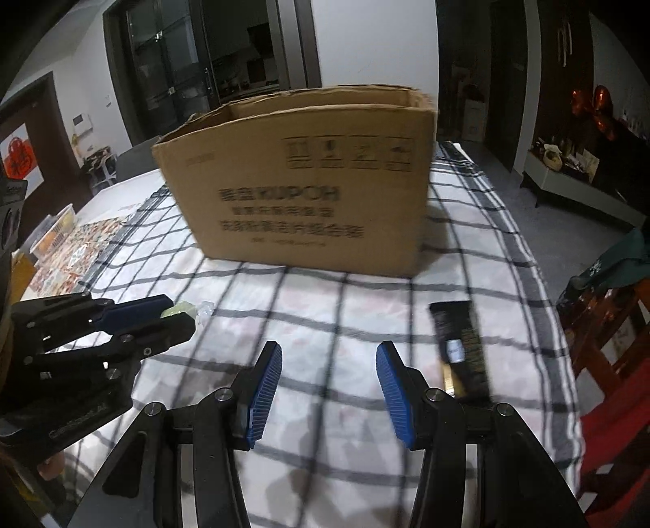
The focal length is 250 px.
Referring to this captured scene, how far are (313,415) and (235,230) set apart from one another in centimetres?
17.4

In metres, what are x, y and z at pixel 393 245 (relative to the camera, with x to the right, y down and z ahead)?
(0.051, -0.028, 0.195)

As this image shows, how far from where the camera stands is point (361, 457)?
0.130m

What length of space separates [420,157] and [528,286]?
0.594 feet

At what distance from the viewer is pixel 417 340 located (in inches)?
7.19

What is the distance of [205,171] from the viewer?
173mm

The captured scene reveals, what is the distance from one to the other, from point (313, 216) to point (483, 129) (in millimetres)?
3517

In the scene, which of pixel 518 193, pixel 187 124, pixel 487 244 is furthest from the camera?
pixel 518 193

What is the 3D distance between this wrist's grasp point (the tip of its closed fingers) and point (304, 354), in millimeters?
64

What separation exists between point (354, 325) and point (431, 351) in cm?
6.5

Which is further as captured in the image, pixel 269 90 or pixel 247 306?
pixel 269 90

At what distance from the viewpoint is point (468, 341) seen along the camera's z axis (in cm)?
16.6

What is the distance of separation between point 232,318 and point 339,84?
128.6 centimetres

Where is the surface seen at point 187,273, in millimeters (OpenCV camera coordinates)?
(-169, -8, 264)

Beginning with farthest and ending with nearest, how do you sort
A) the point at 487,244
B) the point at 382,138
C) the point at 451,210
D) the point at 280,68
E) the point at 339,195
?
1. the point at 280,68
2. the point at 451,210
3. the point at 487,244
4. the point at 339,195
5. the point at 382,138

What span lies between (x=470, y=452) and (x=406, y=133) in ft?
0.682

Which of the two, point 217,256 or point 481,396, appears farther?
point 217,256

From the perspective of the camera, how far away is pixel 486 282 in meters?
0.210

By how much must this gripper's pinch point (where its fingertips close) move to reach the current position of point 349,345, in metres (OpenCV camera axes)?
(0.015, 0.014, 0.058)

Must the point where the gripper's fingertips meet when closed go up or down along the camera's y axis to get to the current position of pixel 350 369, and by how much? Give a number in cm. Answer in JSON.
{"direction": "down", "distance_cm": 2.9}

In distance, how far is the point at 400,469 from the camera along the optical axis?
121mm

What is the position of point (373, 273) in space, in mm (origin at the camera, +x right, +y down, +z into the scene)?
(41, -5, 229)

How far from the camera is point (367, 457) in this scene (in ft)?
0.426

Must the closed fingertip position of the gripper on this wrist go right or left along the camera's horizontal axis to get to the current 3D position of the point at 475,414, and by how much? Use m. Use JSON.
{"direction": "right", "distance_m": 0.047}

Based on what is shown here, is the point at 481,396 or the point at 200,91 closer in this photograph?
the point at 481,396

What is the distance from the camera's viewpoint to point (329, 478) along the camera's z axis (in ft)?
0.401

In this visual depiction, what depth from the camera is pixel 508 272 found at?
21.3 cm
